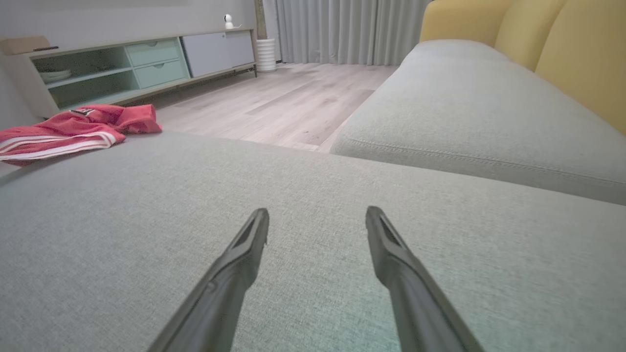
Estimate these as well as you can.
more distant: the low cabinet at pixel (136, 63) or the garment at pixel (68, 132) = low cabinet
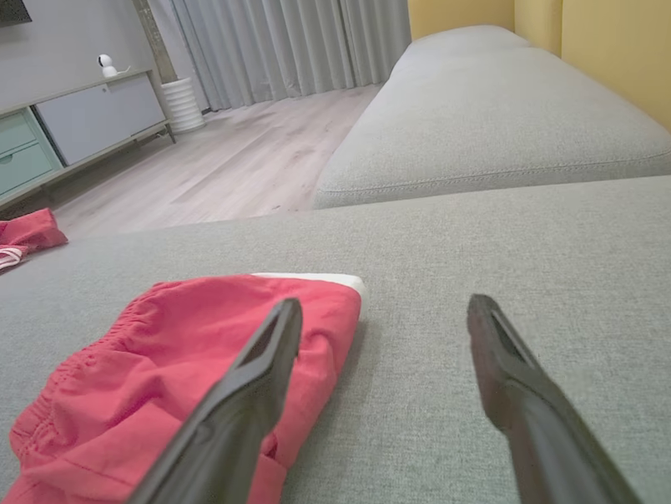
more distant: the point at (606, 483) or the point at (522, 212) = point at (522, 212)
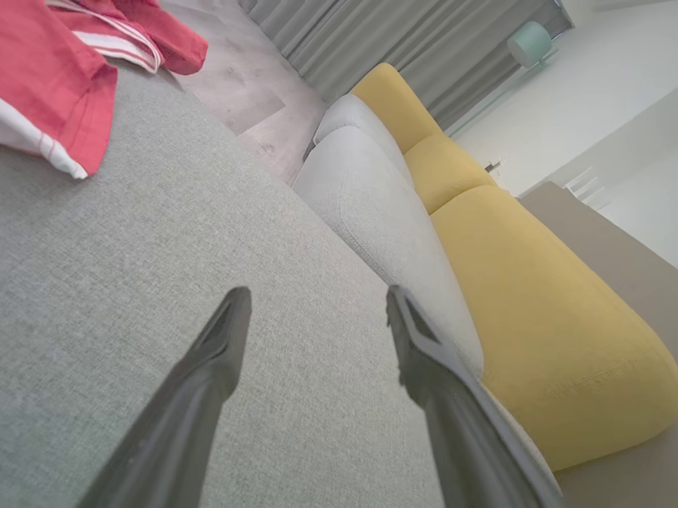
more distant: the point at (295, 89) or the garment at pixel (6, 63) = point at (295, 89)
